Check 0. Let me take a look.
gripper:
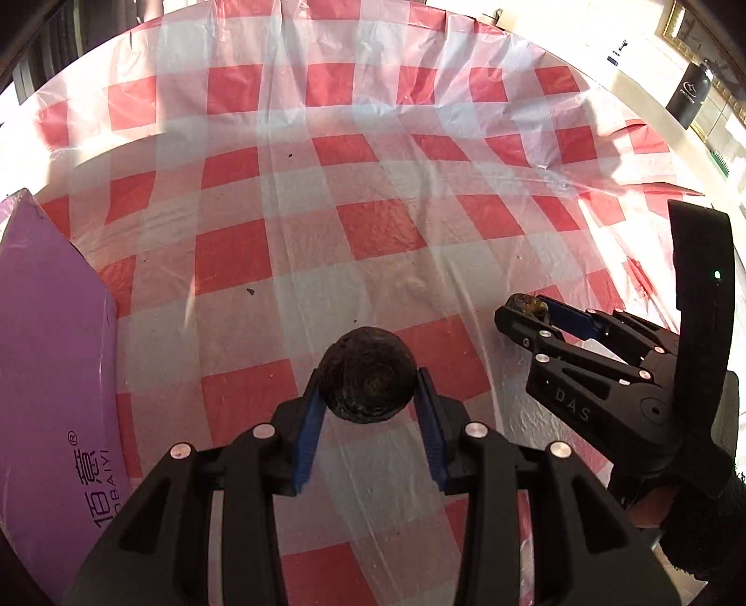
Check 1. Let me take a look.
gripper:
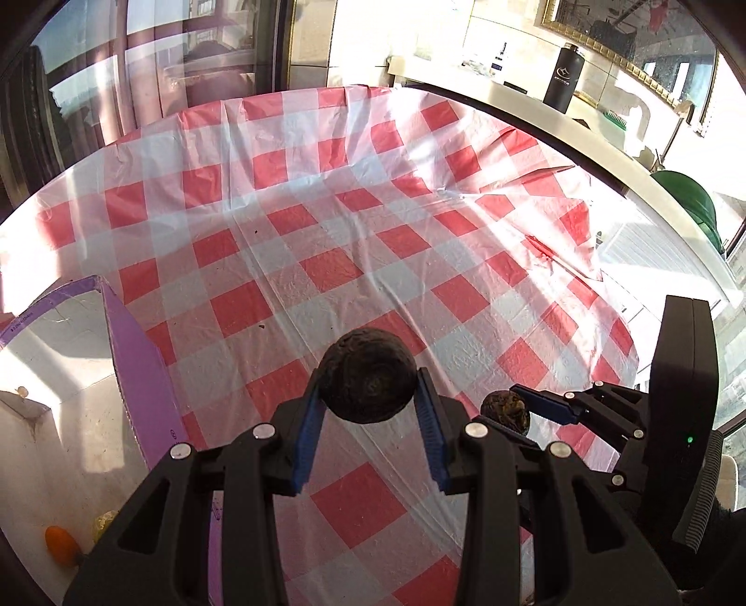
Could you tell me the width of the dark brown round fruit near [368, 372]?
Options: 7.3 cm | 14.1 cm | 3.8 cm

3.8 cm

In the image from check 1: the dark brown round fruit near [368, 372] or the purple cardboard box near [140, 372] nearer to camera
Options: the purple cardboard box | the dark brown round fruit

the dark brown round fruit

